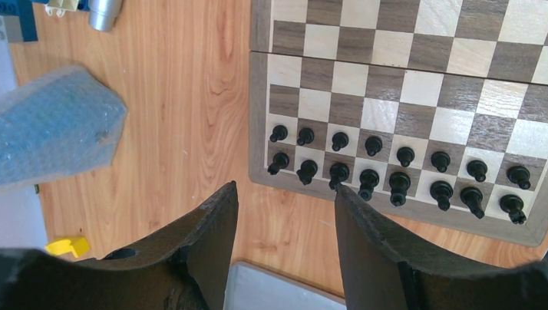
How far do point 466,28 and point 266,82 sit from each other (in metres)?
0.177

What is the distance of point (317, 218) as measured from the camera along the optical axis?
39.2cm

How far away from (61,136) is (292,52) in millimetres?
270

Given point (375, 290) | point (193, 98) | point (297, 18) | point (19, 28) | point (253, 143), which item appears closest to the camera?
point (375, 290)

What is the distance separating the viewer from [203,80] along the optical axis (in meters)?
0.382

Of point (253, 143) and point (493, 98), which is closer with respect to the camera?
point (493, 98)

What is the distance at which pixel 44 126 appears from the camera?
0.359 metres

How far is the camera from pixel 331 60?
0.295 m

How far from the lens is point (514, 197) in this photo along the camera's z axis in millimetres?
274

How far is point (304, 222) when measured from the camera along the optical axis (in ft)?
1.316

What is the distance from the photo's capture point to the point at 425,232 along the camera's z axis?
347 millimetres

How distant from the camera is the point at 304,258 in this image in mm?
422

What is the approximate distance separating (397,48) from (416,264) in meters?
0.246

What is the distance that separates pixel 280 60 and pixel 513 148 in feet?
0.708

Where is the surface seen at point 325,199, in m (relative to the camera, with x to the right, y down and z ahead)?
(0.055, 0.047, 0.351)

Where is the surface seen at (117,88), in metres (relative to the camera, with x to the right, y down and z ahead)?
(-0.201, -0.086, 0.434)

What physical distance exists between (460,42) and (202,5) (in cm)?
25.3

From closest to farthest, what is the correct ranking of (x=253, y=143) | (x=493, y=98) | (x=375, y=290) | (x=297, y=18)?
(x=375, y=290) < (x=493, y=98) < (x=297, y=18) < (x=253, y=143)

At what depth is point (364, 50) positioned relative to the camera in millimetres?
281

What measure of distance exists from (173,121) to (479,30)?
33.6cm

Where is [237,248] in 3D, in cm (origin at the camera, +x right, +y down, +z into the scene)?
(-4.9, 12.7, 45.8)

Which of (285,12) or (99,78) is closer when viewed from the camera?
(285,12)

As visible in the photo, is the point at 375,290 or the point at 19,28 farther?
the point at 19,28
